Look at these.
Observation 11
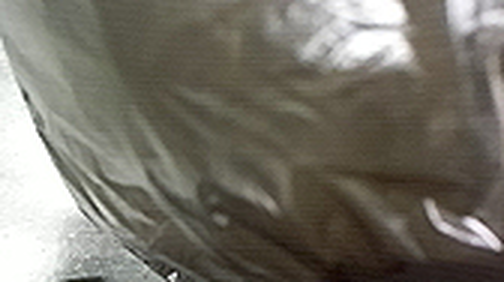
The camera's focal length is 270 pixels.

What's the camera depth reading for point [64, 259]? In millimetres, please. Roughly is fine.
340 millimeters, roughly.
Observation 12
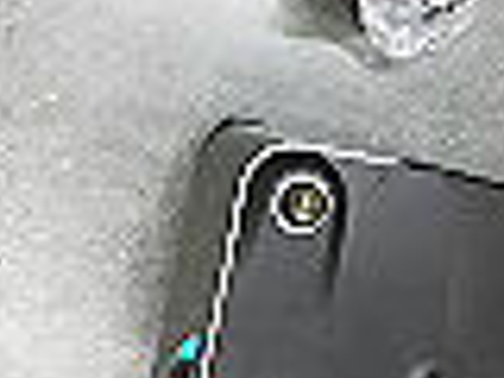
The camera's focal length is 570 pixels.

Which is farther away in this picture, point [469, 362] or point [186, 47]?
I think point [186, 47].
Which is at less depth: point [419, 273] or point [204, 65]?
The nearer one is point [419, 273].
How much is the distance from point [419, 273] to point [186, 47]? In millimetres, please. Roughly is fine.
They're about 443 millimeters apart.
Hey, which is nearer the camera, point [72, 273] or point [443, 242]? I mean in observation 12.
That would be point [443, 242].
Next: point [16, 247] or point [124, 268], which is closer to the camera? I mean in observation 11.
Going with point [16, 247].
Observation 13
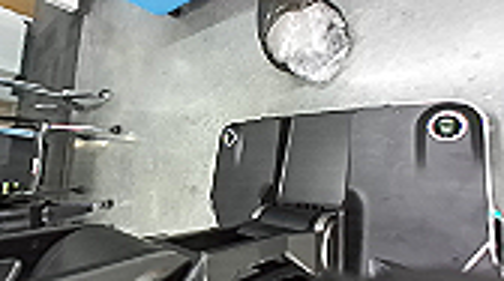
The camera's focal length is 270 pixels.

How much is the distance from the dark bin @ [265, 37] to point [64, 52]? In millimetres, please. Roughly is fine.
approx 2832 millimeters
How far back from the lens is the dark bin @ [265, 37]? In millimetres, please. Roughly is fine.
Maybe 870 millimeters.
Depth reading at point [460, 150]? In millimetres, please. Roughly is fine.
The camera is 469 millimeters from point [460, 150].
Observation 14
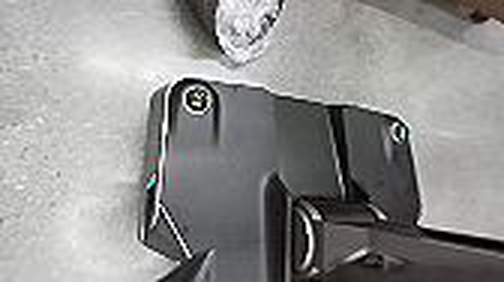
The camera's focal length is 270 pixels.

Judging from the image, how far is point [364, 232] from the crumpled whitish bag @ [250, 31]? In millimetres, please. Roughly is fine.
About 689 millimeters, straight-line.
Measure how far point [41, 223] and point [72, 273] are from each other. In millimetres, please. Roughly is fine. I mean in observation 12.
Best guess: 74 millimeters.
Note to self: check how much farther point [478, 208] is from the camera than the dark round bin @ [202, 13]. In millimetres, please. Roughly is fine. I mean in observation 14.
592 millimeters farther.
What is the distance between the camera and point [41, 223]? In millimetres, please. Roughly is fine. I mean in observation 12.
Depth: 775 millimeters.
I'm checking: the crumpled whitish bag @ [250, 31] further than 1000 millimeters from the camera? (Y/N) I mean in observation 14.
N
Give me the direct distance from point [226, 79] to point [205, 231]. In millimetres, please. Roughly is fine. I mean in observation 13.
That's roughly 924 millimeters.
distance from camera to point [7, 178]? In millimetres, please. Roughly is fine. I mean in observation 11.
295 millimeters.
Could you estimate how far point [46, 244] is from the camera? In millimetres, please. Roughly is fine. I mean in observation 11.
Its depth is about 327 millimeters.
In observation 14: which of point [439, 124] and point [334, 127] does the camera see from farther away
Probably point [439, 124].
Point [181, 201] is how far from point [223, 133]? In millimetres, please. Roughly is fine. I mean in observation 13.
Somewhere around 666 millimeters.
